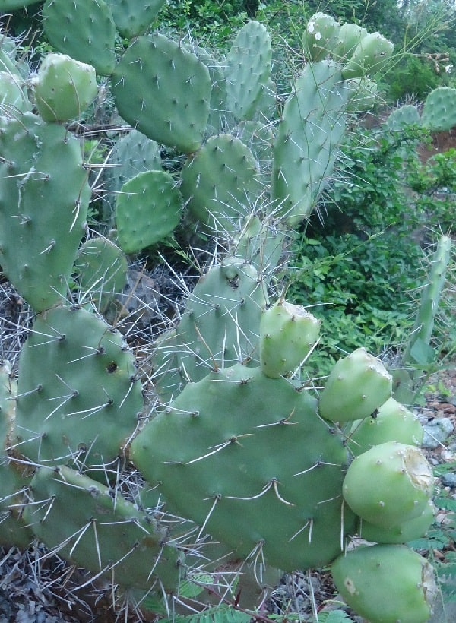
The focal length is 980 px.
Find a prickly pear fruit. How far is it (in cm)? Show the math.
Pixel: (388, 484)
Endpoints: (345, 500), (430, 468)
Span in pixels = sqrt((430 - 345)**2 + (500 - 468)**2) = 91 px
Real span ~ 6.3 cm
Depth = focal length * real span / span in pixels = 980 * 6.3 / 91 = 67.8 cm
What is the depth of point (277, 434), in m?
0.761
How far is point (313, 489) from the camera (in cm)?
75.2
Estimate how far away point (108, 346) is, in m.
0.880
